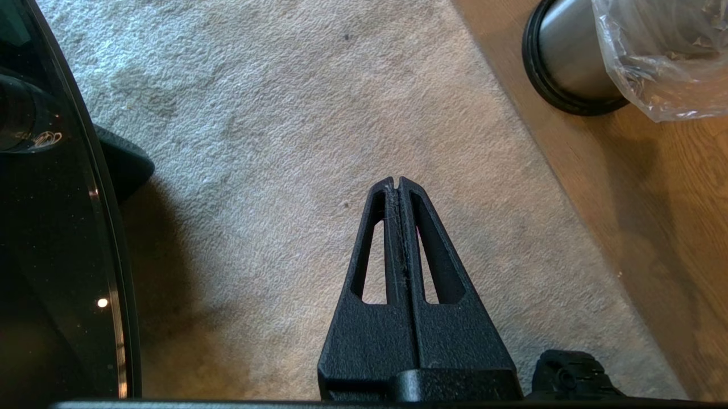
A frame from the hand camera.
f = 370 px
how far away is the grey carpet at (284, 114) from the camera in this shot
24.9 inches.
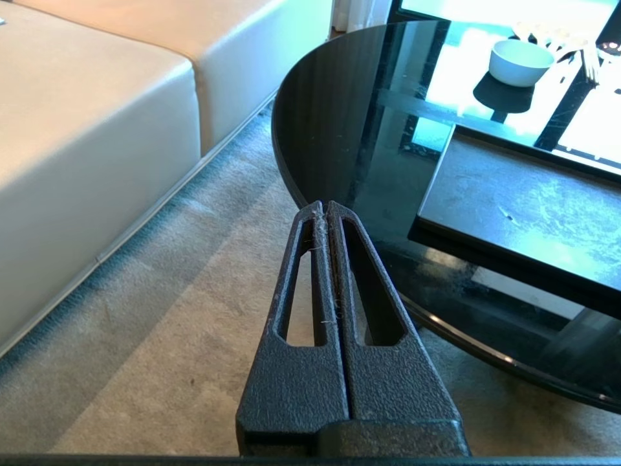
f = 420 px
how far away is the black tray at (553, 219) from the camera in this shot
22.7 inches.
